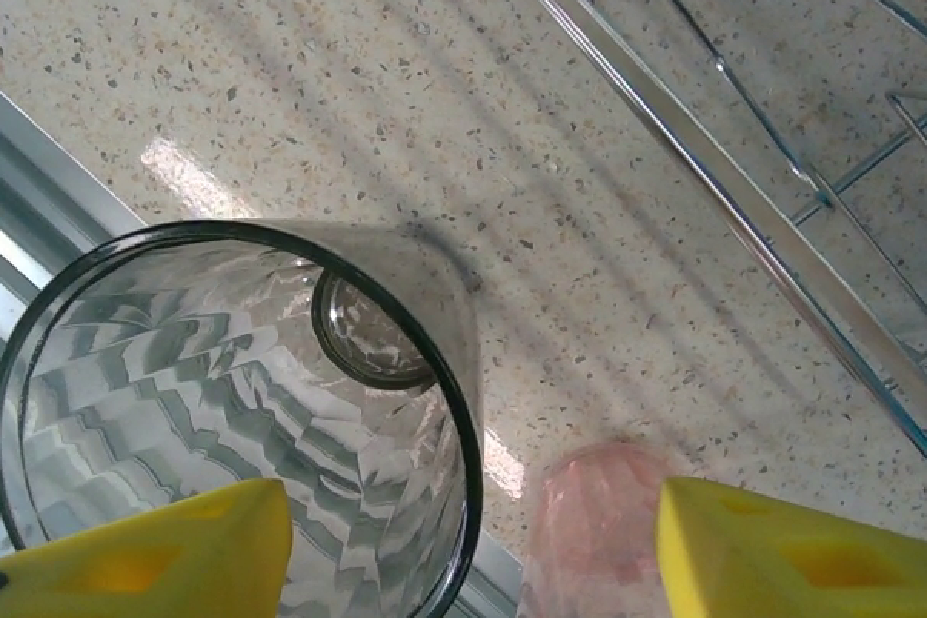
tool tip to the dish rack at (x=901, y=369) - 8.0 in.
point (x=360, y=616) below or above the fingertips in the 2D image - Below.
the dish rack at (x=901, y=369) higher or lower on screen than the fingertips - Higher.
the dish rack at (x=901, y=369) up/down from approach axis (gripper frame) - 2.1 in down.
